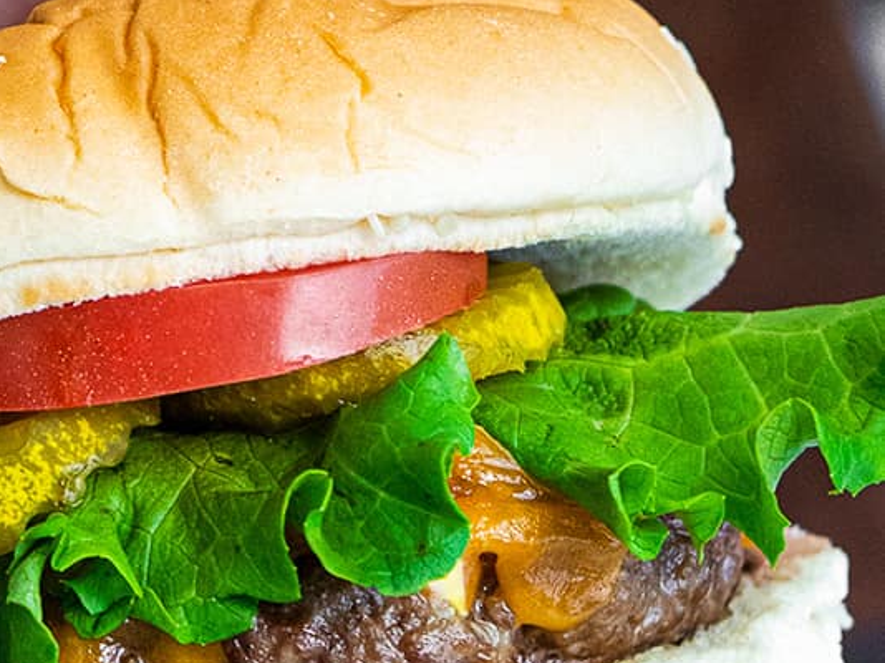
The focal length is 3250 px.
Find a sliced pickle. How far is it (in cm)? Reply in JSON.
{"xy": [372, 368], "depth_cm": 32.2}
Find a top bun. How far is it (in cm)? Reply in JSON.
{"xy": [206, 156], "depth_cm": 31.0}
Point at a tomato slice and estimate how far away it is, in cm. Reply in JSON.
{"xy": [181, 337], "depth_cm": 31.8}
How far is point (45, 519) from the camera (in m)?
0.324
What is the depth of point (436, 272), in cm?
32.4
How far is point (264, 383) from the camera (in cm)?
32.6
